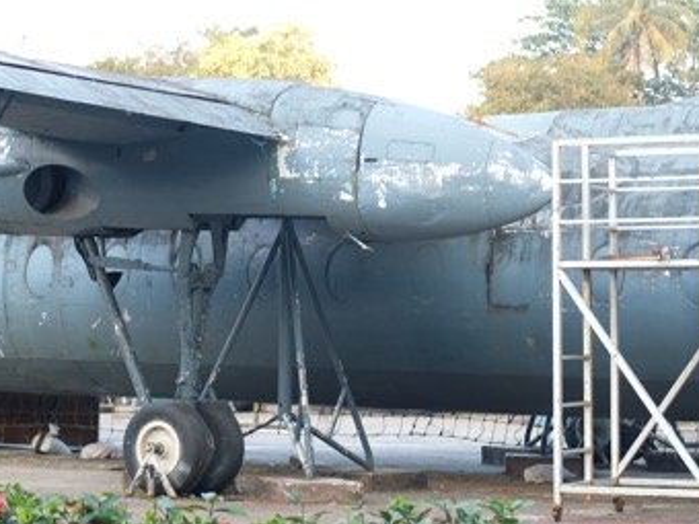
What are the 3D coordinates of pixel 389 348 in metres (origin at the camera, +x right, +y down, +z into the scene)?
(0.39, 0.85, 17.80)

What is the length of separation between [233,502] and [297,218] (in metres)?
2.69

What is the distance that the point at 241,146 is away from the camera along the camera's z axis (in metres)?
16.1

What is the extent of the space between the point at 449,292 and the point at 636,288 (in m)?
1.78

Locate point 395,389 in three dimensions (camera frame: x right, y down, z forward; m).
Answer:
(0.47, 1.29, 18.38)

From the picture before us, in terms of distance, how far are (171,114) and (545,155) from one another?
442 centimetres

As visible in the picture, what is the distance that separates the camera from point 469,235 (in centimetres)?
1602

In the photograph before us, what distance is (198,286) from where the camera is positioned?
55.7 feet

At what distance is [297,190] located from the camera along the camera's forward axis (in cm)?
1590

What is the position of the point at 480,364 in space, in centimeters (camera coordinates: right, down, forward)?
(127, 99, 1757)

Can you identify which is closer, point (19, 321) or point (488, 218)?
point (488, 218)

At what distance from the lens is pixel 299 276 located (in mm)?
17991

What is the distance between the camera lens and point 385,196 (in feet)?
50.9

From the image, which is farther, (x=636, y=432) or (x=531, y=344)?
(x=636, y=432)

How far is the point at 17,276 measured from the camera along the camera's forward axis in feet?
64.9

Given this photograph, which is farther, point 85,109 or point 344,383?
point 344,383

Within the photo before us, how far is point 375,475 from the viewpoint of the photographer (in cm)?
1770

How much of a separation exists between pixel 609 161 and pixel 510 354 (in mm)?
2094

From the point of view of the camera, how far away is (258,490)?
17092mm

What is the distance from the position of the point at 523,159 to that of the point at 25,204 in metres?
4.72

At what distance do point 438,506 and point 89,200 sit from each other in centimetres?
883
